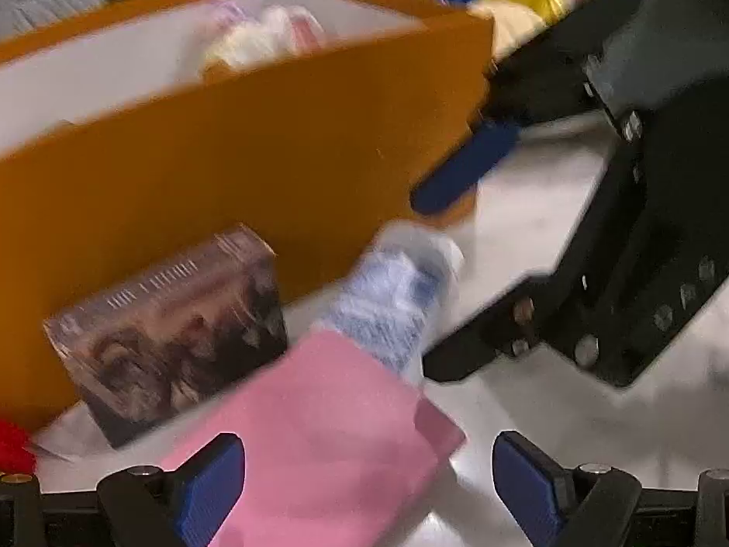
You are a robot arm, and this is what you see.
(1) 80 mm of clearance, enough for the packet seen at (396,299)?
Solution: yes
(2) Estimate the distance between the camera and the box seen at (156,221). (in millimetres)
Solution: 209 mm
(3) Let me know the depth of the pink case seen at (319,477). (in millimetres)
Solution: 188 mm
